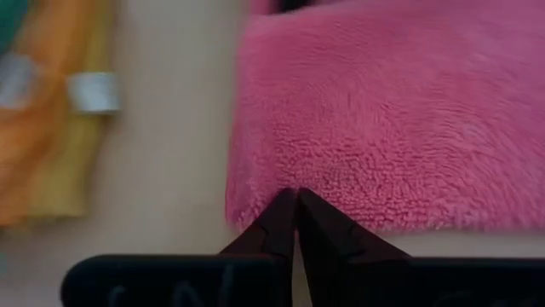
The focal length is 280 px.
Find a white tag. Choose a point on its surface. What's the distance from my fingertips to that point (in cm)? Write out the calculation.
Where the fingertips would meet: at (300, 204), depth ≈ 11.0 cm
White tag: at (91, 85), depth ≈ 11.2 cm
Forward = object depth − fingertip depth = 11.2 − 11.0 = 0.2 cm
Right of the fingertips ≈ -8.6 cm
Down from the fingertips ≈ -4.8 cm
Straight-line distance = √(forward² + right² + down²) = √(0.2² + (-8.6)² + (-4.8)²) = 9.9 cm
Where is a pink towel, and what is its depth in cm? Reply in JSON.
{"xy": [390, 107], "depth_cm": 12.9}
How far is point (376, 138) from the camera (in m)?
0.121
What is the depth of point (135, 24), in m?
0.150
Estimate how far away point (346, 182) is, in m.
0.112
